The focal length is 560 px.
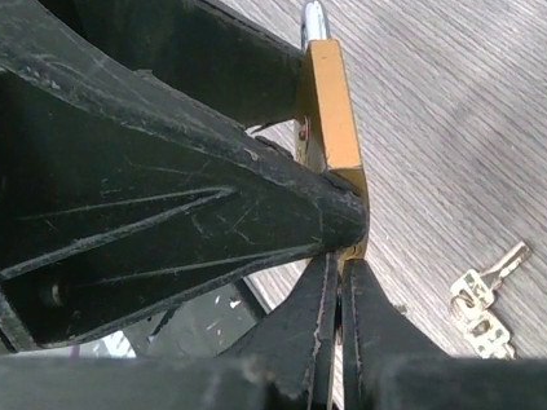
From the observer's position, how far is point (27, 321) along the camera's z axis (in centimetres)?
12.2

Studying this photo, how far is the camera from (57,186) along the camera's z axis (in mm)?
119

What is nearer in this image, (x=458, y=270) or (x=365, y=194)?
(x=365, y=194)

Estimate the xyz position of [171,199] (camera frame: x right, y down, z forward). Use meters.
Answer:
(-0.021, -0.001, 0.123)

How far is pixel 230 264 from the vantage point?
136 millimetres

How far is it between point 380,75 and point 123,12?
0.162 meters

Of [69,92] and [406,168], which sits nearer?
[69,92]

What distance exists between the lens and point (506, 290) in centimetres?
23.0

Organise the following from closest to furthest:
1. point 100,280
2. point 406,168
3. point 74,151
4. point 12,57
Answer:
point 12,57
point 74,151
point 100,280
point 406,168

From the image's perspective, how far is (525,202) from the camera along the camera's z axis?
0.746 ft

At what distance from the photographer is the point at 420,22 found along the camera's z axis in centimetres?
27.1

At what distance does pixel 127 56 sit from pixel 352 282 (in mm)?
93

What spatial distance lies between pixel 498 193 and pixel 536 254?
3.1cm

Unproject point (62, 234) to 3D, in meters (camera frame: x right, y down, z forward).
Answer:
(-0.042, 0.006, 0.119)

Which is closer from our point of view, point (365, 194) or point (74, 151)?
point (74, 151)

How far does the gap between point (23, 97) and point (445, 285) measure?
0.652 ft

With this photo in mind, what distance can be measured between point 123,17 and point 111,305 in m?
0.077

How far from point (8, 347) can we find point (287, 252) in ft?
0.204

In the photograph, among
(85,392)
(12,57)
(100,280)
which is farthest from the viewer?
(100,280)

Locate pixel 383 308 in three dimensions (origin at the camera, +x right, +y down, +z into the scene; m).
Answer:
(0.020, 0.019, 0.102)

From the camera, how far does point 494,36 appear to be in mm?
243

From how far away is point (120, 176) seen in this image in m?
0.119

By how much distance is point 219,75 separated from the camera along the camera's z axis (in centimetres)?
17.0
